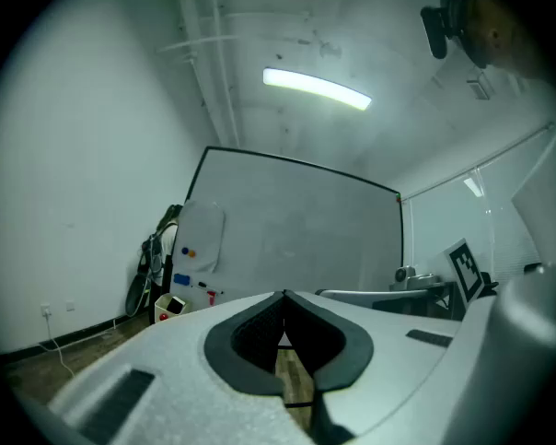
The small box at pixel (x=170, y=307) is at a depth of 0.40m.
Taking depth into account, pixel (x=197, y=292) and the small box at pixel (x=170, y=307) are 0.12m apart.
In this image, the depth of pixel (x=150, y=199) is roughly 1.37m.
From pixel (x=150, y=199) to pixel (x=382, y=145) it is 3.78m.
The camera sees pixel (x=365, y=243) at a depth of 0.63m.
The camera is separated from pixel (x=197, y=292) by 0.50m.
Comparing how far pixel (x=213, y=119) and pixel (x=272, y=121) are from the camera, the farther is pixel (x=272, y=121).
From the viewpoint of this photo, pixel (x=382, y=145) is 2.03m away.
